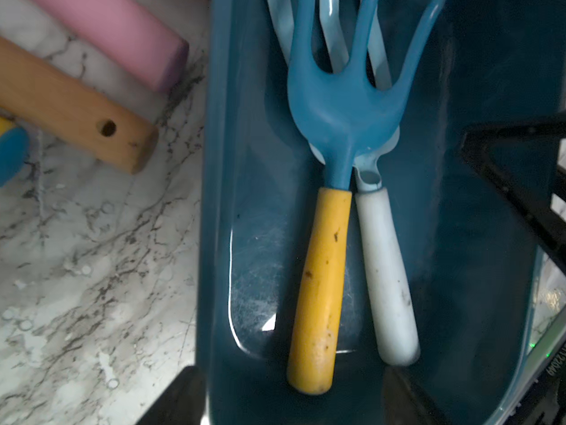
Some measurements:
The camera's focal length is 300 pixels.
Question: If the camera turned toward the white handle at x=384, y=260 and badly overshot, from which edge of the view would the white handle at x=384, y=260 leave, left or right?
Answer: left

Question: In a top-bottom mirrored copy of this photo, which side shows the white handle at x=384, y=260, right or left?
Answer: right

